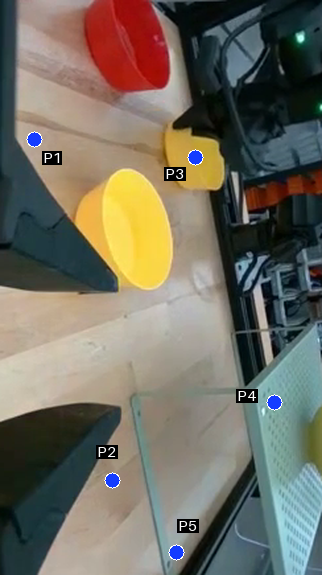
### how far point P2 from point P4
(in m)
0.174 m

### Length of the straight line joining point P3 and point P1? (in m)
0.256 m

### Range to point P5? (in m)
0.473 m

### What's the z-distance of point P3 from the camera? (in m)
0.578 m

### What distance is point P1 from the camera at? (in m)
0.380 m

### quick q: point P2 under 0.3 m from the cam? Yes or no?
no

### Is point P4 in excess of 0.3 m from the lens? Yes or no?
yes

